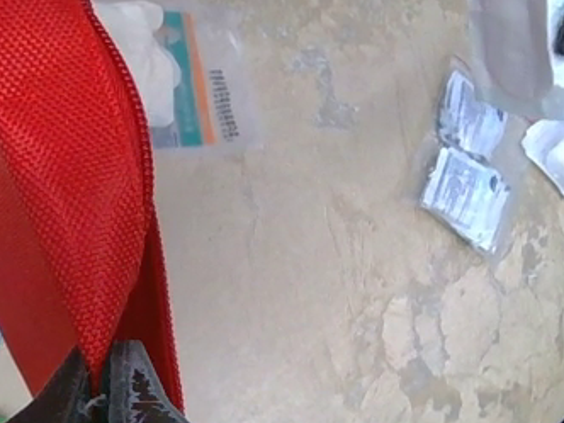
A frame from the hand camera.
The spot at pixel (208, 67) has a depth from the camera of 0.428 m.
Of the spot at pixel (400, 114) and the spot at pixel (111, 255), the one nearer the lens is the spot at pixel (111, 255).
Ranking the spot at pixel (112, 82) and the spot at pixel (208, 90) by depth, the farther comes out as the spot at pixel (208, 90).
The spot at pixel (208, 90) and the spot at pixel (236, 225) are 0.080 m apart.
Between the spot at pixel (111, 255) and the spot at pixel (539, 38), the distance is 0.136 m.
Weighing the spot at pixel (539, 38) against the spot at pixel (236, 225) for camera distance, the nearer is the spot at pixel (539, 38).
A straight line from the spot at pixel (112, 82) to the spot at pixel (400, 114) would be 0.376 m long.
